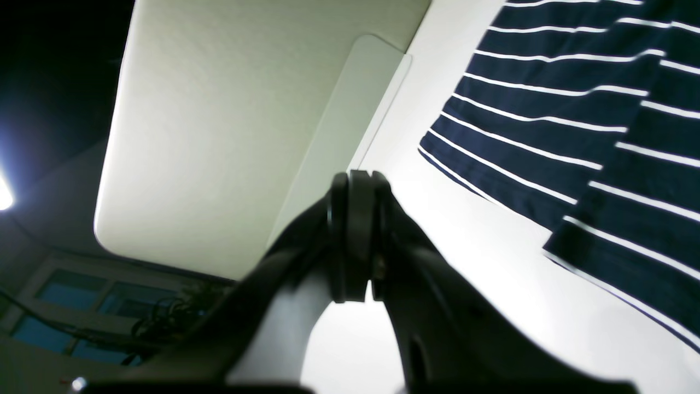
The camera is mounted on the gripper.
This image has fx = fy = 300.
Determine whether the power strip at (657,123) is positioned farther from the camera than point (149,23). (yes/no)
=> Not in view.
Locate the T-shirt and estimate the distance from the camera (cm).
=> (573,137), 22.6 cm
